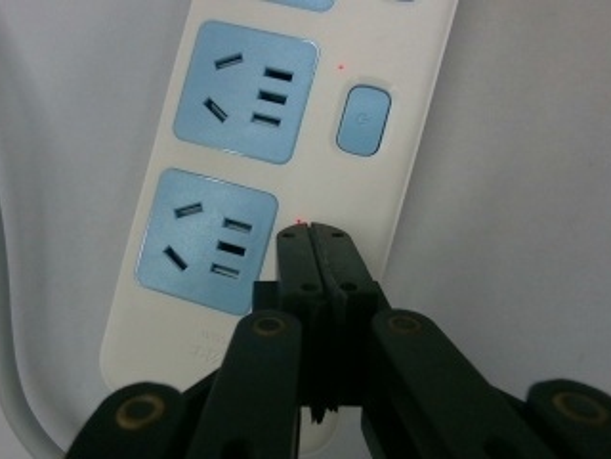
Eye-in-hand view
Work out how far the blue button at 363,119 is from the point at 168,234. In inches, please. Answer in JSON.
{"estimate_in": 2.5}

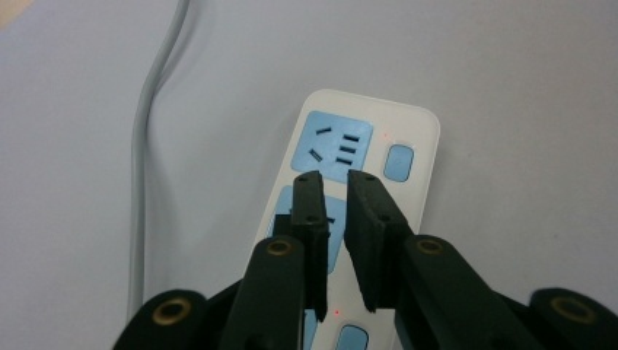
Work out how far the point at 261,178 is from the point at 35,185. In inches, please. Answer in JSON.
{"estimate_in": 6.2}

